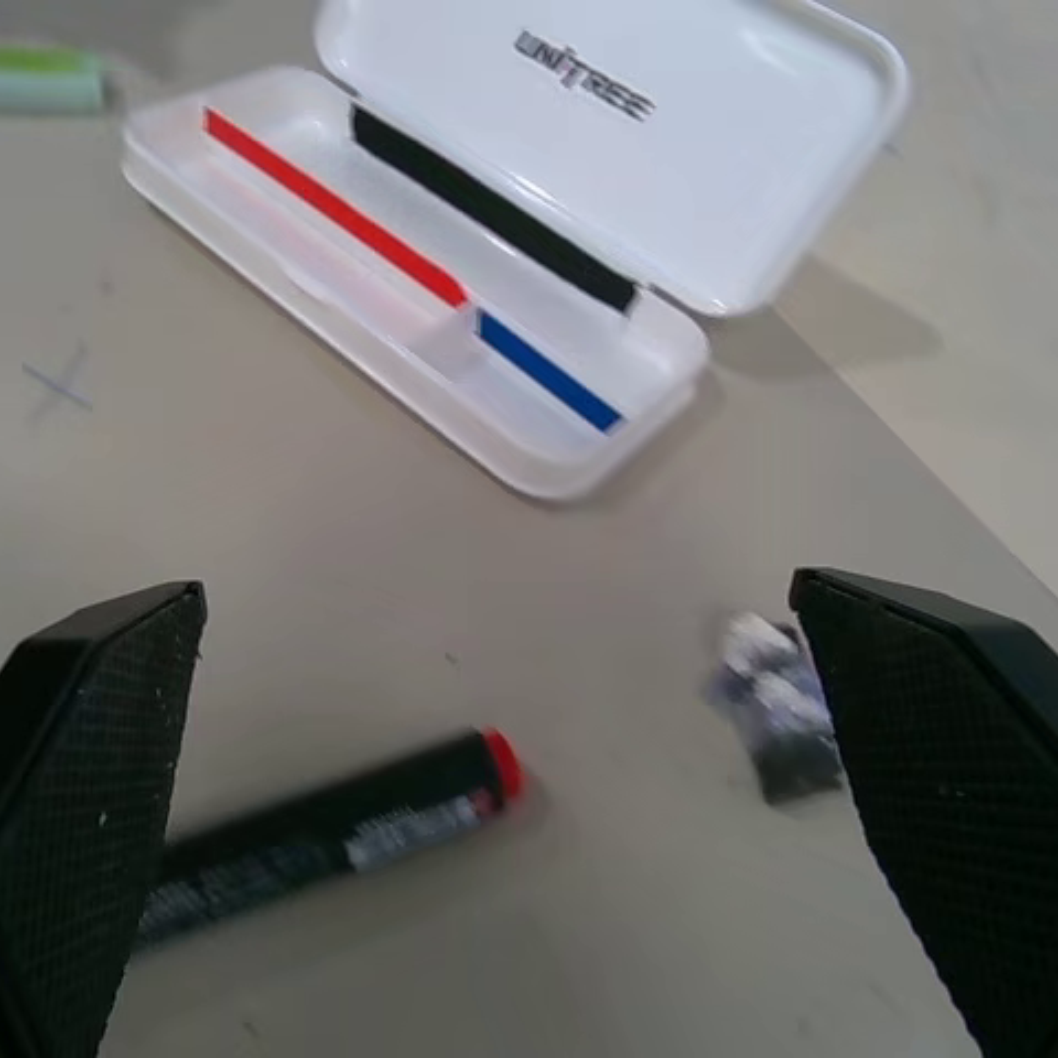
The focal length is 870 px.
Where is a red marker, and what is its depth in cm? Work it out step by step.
Location: (318, 832)
Opposite edges: (305, 792), (335, 875)
Size in pixels = √((335 − 305)² + (875 − 792)²) = 88 px
Real size ≈ 1.7 cm
Distance from the camera = focal length × real size ÷ size in pixels = 870 × 1.7 ÷ 88 = 16.8 cm
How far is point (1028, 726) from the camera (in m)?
0.065
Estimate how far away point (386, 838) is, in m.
0.169
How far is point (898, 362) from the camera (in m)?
0.316
